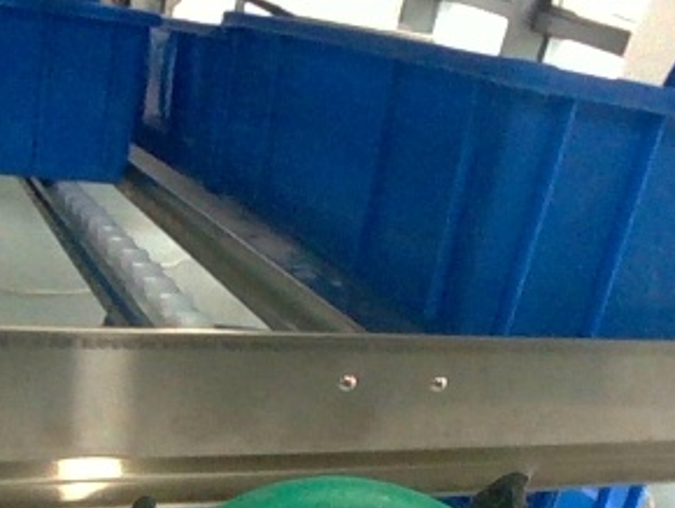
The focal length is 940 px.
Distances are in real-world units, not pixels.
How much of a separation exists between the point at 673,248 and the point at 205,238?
0.338m

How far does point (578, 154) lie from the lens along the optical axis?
516mm

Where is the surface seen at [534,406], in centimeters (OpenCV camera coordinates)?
(10.2, 8.1, 49.6)

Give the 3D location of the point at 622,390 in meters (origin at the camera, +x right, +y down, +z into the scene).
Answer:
(0.154, 0.076, 0.524)

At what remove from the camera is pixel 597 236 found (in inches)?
21.10

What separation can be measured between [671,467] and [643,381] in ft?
0.250

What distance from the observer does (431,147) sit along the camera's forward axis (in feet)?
1.931

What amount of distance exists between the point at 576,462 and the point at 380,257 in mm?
192

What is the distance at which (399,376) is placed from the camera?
46.4 cm

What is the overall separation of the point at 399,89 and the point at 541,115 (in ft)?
0.420

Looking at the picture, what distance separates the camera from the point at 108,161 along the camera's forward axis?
0.867 m

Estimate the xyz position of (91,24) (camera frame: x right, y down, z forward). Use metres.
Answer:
(-0.218, -0.202, 0.812)

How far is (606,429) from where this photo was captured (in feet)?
1.734

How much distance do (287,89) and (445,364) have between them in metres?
0.385

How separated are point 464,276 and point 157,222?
0.347m

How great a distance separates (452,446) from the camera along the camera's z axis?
488 millimetres

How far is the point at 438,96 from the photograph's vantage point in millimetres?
583

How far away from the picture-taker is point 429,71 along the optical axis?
23.18 inches
